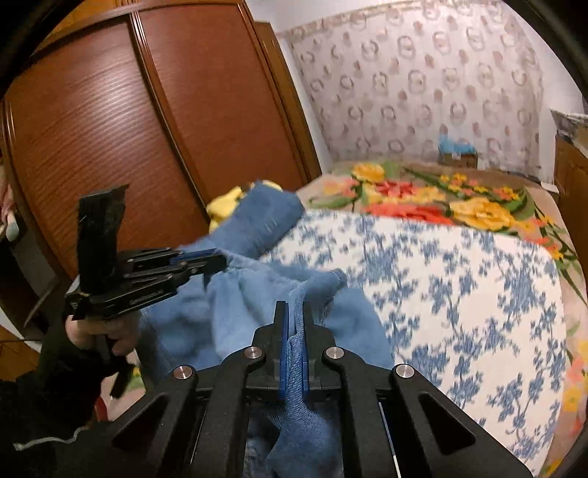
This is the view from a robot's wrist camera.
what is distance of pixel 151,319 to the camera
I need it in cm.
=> Estimated at 24.3 centimetres.
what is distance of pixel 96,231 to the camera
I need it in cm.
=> Estimated at 13.6 centimetres.
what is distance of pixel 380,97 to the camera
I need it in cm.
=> Estimated at 150.3 centimetres.
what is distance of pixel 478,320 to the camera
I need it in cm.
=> Estimated at 20.6 centimetres.
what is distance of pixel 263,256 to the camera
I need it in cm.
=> Estimated at 43.5 centimetres.
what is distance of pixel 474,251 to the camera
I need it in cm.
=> Estimated at 28.1 centimetres.
